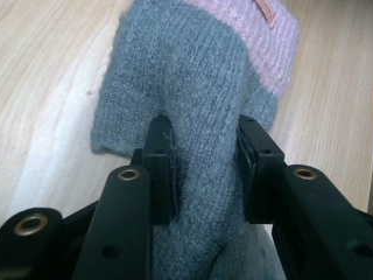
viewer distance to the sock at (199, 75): 96 mm
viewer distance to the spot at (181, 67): 99 mm
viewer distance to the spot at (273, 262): 95 mm
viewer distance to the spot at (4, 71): 195 mm
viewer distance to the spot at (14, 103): 188 mm
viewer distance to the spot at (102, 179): 178 mm
